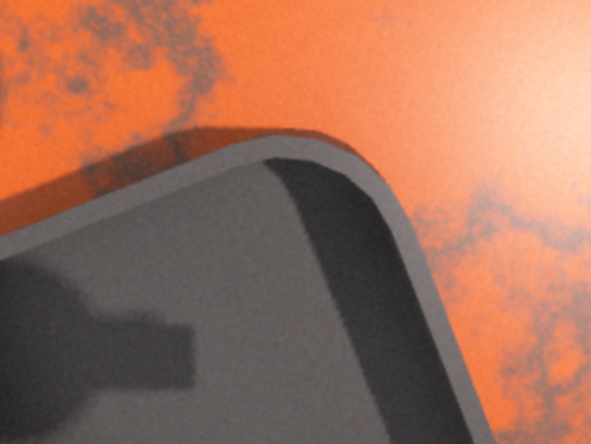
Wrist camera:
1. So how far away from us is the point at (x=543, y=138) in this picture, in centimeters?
25.5 cm
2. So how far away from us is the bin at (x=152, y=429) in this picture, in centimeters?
26.8 cm
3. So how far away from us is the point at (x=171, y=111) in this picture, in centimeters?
25.8 cm
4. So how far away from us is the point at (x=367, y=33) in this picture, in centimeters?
25.3 cm
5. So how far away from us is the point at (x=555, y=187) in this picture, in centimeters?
25.7 cm
